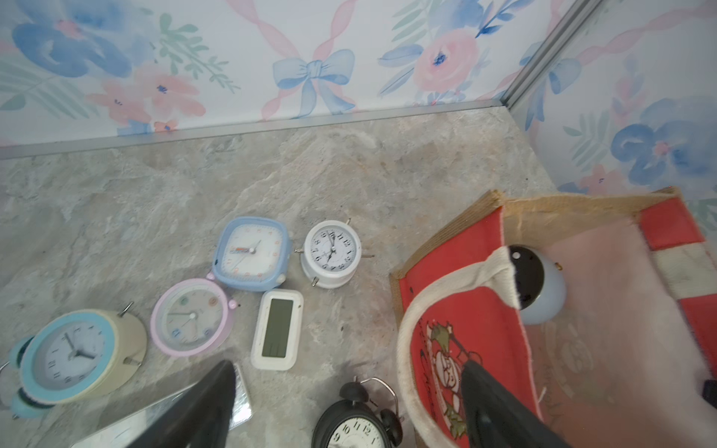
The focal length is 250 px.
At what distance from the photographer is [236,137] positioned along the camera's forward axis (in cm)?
44.1

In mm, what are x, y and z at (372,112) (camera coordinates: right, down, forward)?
(40, -225, 525)

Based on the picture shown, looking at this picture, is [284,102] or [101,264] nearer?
[101,264]

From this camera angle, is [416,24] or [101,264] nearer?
[101,264]

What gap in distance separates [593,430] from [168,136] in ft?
2.237

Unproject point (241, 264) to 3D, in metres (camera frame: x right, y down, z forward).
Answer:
(-0.147, 0.045, 0.331)

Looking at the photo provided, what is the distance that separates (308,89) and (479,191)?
1.231 feet

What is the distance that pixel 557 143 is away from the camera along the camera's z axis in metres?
0.575

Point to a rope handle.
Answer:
(411, 318)

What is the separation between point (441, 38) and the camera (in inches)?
18.18

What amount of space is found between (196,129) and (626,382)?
641 mm

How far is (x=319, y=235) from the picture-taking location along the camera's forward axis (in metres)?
0.360

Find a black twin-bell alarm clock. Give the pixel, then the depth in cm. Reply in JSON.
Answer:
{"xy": [355, 424], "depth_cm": 28.4}

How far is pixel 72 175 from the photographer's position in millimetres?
368

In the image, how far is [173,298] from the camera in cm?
30.8

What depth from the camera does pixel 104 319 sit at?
0.868 feet

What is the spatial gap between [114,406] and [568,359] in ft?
1.718

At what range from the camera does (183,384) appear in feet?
0.981

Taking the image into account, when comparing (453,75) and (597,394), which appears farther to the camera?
(453,75)
